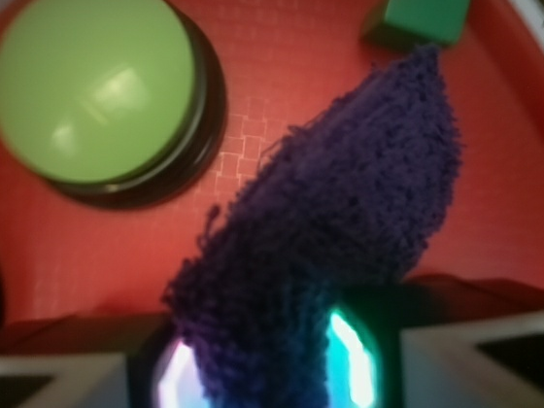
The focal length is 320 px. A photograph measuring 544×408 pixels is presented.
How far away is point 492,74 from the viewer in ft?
0.494

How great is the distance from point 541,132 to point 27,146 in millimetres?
221

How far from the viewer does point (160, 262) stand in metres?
0.136

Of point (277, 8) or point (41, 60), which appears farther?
point (277, 8)

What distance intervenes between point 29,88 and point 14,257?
0.076 m

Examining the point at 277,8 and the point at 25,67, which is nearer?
the point at 25,67

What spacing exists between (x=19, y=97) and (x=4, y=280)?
0.270ft

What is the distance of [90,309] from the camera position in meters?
0.132

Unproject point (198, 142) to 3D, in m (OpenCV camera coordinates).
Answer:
(-0.028, -0.024, 0.122)

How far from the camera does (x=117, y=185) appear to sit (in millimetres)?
112

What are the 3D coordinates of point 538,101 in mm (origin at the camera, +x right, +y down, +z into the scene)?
(127, -49, 146)

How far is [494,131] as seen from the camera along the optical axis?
0.493ft

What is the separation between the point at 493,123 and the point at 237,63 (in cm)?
12.3

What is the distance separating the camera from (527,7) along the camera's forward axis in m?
0.153

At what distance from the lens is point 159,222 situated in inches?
5.40

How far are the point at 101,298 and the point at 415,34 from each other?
0.166 meters

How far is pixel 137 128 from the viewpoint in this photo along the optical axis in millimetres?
106

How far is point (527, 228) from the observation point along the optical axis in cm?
15.1

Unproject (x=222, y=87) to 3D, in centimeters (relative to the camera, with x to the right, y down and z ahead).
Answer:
(-2.0, -4.7, 13.1)

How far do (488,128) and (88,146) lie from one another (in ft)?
0.561

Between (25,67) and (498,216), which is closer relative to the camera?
(25,67)
